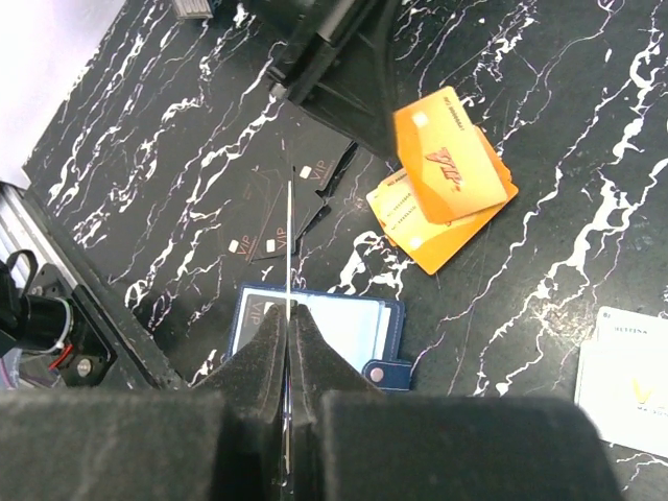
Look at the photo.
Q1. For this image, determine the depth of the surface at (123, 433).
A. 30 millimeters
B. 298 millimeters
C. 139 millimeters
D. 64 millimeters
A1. A.

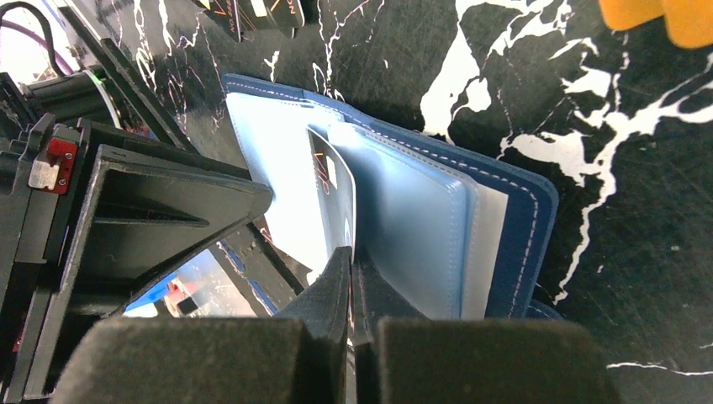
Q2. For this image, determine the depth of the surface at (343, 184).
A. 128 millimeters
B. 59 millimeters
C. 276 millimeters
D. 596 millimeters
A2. A.

